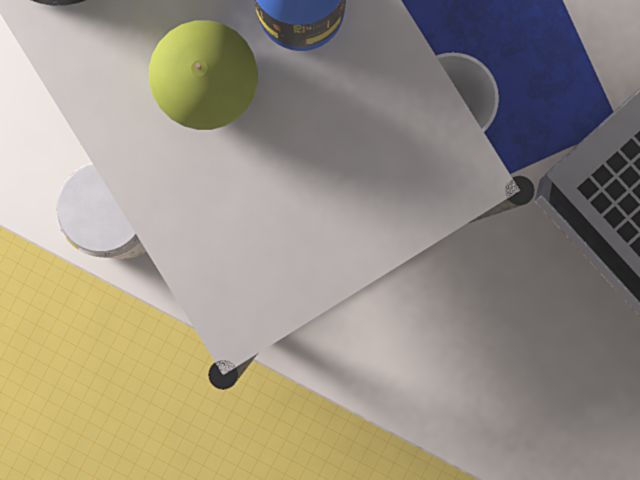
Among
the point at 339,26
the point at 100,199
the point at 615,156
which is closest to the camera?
the point at 339,26

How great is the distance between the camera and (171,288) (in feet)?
2.604

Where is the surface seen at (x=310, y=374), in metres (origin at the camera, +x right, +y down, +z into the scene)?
(-0.009, 0.132, 1.381)

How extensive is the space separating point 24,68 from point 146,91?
2.062ft

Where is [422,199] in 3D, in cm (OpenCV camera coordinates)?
(5.8, -2.3, 79.5)

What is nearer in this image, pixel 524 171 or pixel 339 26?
pixel 339 26

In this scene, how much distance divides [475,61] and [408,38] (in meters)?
0.506

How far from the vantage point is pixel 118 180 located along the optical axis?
79.5 centimetres

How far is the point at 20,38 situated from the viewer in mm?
797

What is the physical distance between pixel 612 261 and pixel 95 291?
1092 millimetres

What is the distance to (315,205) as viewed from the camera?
795 mm

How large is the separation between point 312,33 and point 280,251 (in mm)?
128

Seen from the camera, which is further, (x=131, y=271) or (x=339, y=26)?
(x=131, y=271)

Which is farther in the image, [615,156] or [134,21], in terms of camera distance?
[615,156]

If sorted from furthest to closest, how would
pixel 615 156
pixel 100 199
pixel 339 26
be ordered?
pixel 615 156
pixel 100 199
pixel 339 26

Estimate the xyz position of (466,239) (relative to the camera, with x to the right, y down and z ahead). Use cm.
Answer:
(14.4, 0.0, 138.4)

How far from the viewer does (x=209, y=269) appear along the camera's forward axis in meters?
0.794

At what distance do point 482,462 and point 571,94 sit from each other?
1.223 ft

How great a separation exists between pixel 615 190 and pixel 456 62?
20.8 cm

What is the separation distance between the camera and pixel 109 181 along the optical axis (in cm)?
79.5

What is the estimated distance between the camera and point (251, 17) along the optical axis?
2.616 ft

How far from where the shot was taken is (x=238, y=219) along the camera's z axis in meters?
0.795

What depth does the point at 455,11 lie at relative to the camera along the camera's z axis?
1389 mm
